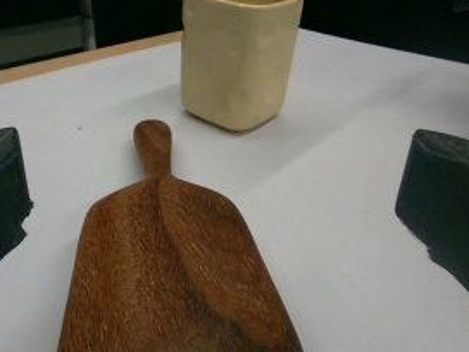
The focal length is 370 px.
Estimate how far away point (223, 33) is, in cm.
29.2
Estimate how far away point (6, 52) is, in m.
1.717
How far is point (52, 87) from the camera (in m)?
0.411
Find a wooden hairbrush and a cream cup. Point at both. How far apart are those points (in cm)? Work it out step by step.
Wooden hairbrush: at (180, 266), depth ≈ 14.4 cm
Cream cup: at (240, 56), depth ≈ 29.2 cm
Difference across the image ≈ 12.9 cm
Depth difference = 29.2 − 14.4 = 14.8 cm
Total distance = √(difference across the image² + depth difference²) = √(12.9² + 14.8²) = 19.6 cm
